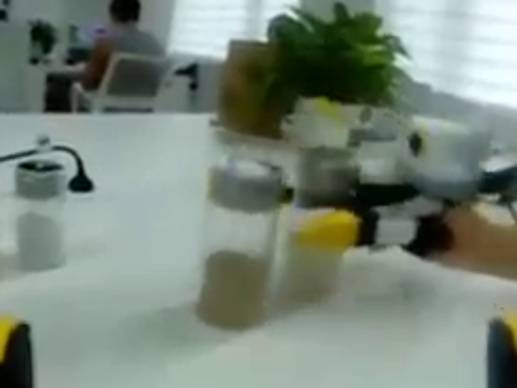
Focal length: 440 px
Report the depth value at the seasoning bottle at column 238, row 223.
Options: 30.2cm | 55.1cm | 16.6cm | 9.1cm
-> 30.2cm
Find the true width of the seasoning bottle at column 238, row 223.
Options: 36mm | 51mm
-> 51mm
